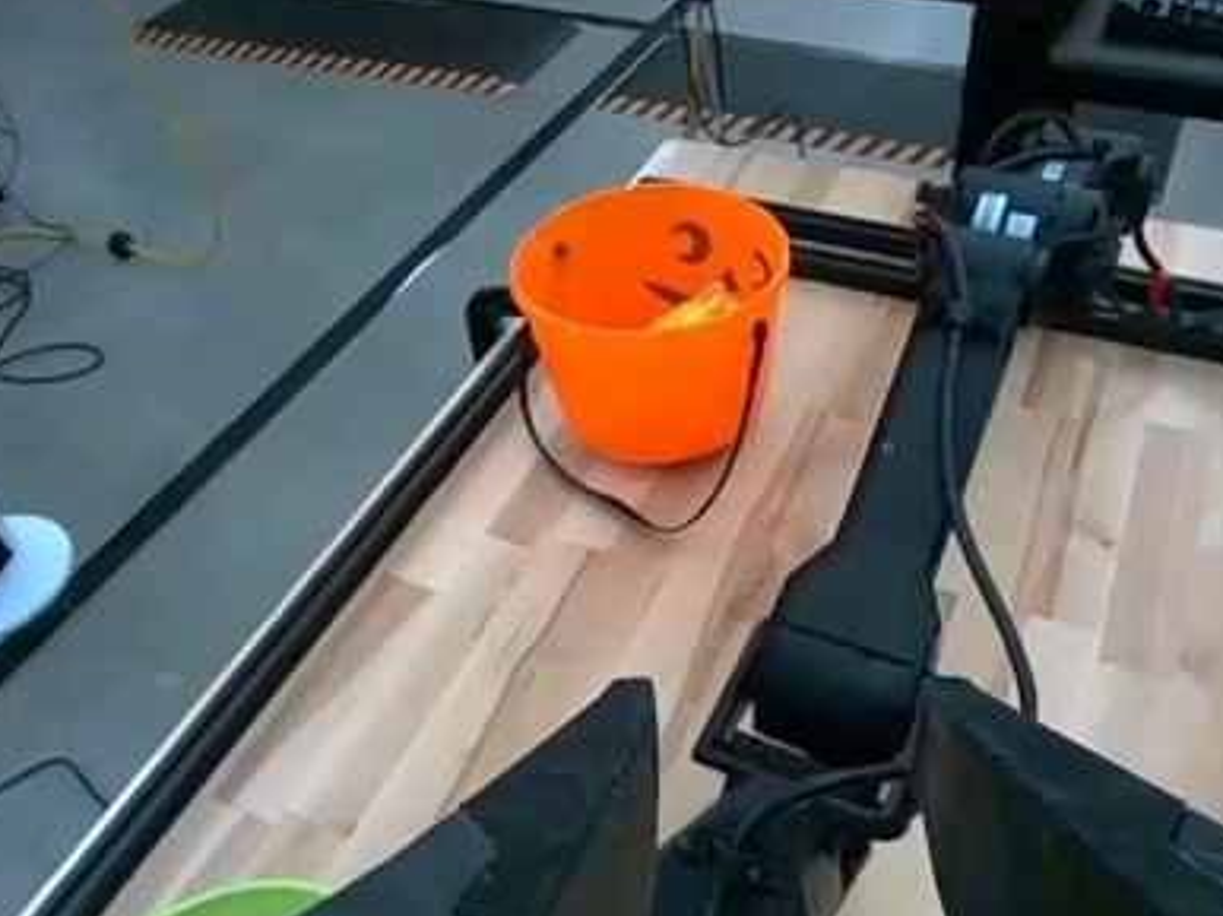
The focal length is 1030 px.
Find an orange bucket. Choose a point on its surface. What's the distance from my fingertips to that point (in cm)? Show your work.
Where the fingertips would meet: pixel (792, 722), depth ≈ 11.0 cm
Orange bucket: pixel (641, 245), depth ≈ 74.7 cm
Ahead = object depth - fingertip depth = 74.7 - 11.0 = 63.7 cm
Right of the fingertips ≈ -5.0 cm
Down from the fingertips ≈ -23.5 cm
Total distance = sqrt(ahead^2 + right^2 + down^2) = sqrt(63.7^2 + (-5.0)^2 + (-23.5)^2) = 68.1 cm
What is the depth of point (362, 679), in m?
0.623
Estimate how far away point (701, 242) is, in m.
0.738
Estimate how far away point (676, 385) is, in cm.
65.0
